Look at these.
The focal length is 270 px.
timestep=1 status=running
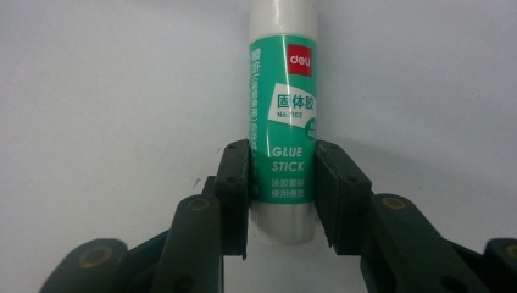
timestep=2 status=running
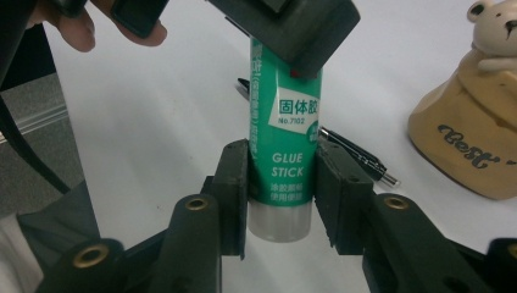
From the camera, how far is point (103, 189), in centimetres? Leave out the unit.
18.5
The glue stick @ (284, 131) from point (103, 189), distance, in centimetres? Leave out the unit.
15.9
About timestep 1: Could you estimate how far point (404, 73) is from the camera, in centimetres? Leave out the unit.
10.4
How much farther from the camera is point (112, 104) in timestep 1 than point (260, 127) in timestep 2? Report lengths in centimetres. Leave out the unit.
4.8
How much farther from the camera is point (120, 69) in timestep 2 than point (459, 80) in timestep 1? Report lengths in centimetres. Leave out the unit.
15.7
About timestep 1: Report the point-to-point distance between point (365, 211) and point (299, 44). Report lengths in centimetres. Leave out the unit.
5.0
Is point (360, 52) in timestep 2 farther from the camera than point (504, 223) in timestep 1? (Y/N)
Y
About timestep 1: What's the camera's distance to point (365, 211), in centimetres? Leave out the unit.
6.9
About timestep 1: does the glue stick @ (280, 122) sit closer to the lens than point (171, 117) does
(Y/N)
Y
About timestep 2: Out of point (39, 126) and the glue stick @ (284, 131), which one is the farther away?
point (39, 126)
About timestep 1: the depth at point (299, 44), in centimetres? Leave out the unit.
7.7
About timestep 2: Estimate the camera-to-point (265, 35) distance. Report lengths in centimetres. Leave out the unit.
6.1
